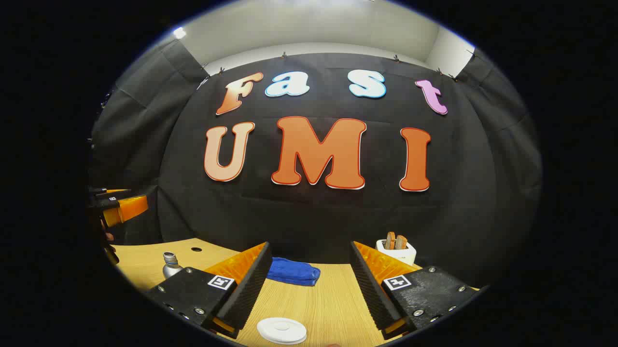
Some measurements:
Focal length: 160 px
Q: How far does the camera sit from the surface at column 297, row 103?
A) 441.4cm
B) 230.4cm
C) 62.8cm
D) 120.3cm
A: C)
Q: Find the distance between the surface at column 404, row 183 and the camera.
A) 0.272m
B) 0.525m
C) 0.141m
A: B)
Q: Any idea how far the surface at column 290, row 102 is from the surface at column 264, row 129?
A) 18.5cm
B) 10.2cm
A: A)
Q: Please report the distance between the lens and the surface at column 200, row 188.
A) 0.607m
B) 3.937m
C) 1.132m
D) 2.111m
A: A)
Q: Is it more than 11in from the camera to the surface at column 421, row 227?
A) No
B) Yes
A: B)
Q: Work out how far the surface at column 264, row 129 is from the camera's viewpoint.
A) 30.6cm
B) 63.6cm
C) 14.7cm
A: B)
